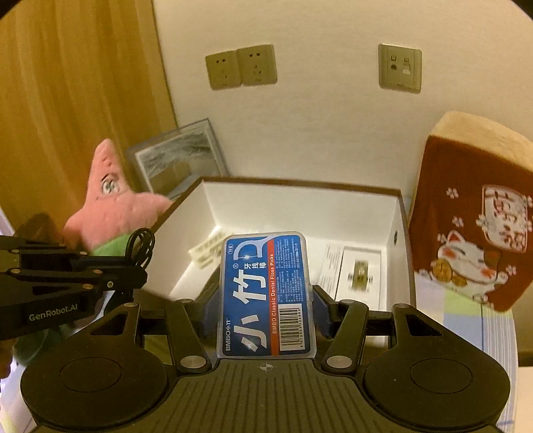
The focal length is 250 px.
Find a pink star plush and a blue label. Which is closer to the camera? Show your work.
Pink star plush: at (113, 211), depth: about 37.3 cm
Blue label: at (265, 320), depth: about 11.5 cm
Depths: 11.5 < 37.3
Answer: blue label
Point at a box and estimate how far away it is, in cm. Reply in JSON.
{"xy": [348, 224], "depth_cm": 39.3}
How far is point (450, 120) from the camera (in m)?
0.27
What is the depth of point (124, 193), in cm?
40.7
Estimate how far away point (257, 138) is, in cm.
56.5
